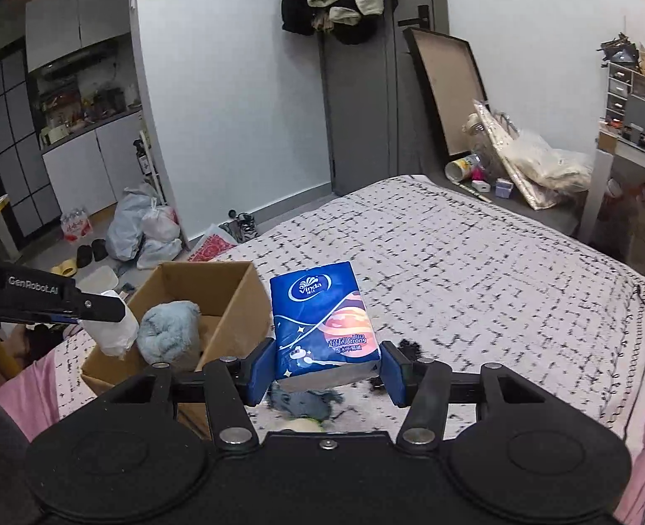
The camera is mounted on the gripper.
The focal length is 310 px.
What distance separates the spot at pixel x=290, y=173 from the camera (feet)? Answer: 5.4 ft
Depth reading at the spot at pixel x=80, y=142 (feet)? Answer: 5.6 ft
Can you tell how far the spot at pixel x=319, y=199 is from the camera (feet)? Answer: 6.0 ft
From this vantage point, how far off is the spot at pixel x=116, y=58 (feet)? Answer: 6.1 ft
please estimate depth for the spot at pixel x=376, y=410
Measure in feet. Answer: 0.9 ft
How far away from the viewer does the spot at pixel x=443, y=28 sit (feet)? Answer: 2.8 ft
